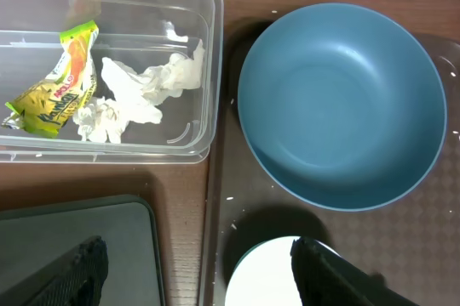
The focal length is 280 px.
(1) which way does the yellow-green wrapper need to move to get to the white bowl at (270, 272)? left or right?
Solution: right
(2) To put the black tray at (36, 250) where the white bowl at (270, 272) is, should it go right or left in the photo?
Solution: right
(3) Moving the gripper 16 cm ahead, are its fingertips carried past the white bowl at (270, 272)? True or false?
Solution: true
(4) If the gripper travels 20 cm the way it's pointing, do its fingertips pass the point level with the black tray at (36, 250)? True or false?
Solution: true
